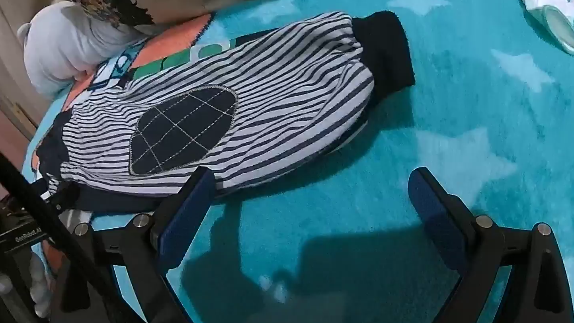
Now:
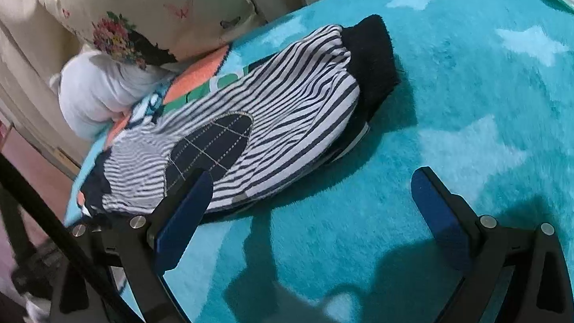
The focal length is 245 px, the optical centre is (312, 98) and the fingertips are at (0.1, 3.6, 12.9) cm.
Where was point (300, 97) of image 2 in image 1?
[296, 80]
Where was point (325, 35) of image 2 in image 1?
[335, 21]
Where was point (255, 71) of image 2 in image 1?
[245, 45]
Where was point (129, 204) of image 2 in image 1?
[89, 176]
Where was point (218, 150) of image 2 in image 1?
[194, 126]
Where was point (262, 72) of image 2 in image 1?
[253, 48]
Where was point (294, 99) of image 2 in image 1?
[289, 82]
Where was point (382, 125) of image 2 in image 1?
[379, 122]
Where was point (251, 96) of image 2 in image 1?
[237, 71]
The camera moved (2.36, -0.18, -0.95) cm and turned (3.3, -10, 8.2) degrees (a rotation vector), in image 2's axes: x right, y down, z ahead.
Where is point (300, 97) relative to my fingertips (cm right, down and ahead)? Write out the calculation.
In image 1: (296, 80)
Lens distortion: small
With the camera's turn undone = (296, 80) rotated by (-3.3, 10, -8.2) degrees = (337, 93)
Parallax in x = 337 − 300 = 37 px
Pixels from centre = 337 − 312 = 25 px
Depth = (focal length × move right − pixels from centre × move ahead) ÷ parallax = (245 × 2.36 − 25 × (-0.95)) ÷ 37 = (578.2 − (-23.75)) ÷ 37 = 601.95 ÷ 37 = 16.3 cm
Right of the camera = (x − centre x) × depth ÷ focal length = (300 − 312) × 16.3 ÷ 245 = -0.8 cm
Down from the camera = (y − centre y) × depth ÷ focal length = (97 − 98) × 16.3 ÷ 245 = -0.1 cm
Offset = (right, down, depth) − fingertips = (-0.8, -0.1, 16.3) − (0.1, 3.6, 12.9) = (-0.9, -3.7, 3.4) cm
Between the fingers? no
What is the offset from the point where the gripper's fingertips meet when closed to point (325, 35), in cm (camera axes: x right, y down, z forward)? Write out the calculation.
In image 1: (335, 21)
Lens distortion: small
With the camera's turn undone = (335, 21) rotated by (-3.3, 10, -8.2) degrees = (368, 29)
Parallax in x = 368 − 325 = 43 px
Pixels from centre = 368 − 312 = 56 px
Depth = (focal length × move right − pixels from centre × move ahead) ÷ parallax = (245 × 2.36 − 56 × (-0.95)) ÷ 43 = (578.2 − (-53.2)) ÷ 43 = 631.4 ÷ 43 = 14.7 cm
Right of the camera = (x − centre x) × depth ÷ focal length = (325 − 312) × 14.7 ÷ 245 = 0.8 cm
Down from the camera = (y − centre y) × depth ÷ focal length = (35 − 98) × 14.7 ÷ 245 = -3.8 cm
Offset = (right, down, depth) − fingertips = (0.8, -3.8, 14.7) − (0.1, 3.6, 12.9) = (0.7, -7.4, 1.8) cm
Between the fingers? no
